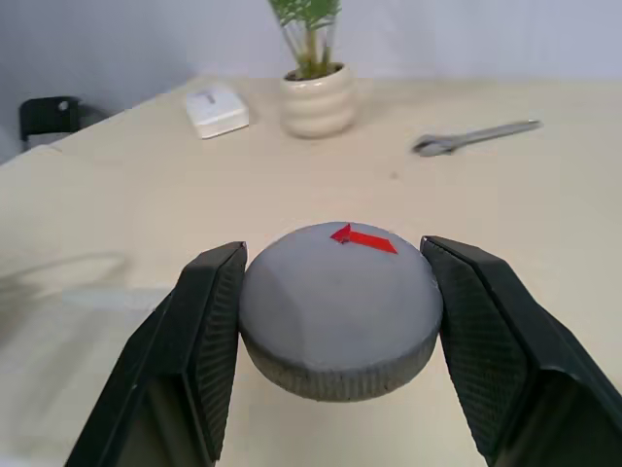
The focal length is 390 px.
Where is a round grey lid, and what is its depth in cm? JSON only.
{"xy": [339, 309], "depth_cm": 8.1}
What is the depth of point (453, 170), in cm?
38.7
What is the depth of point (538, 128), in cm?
41.9
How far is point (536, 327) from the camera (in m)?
0.061
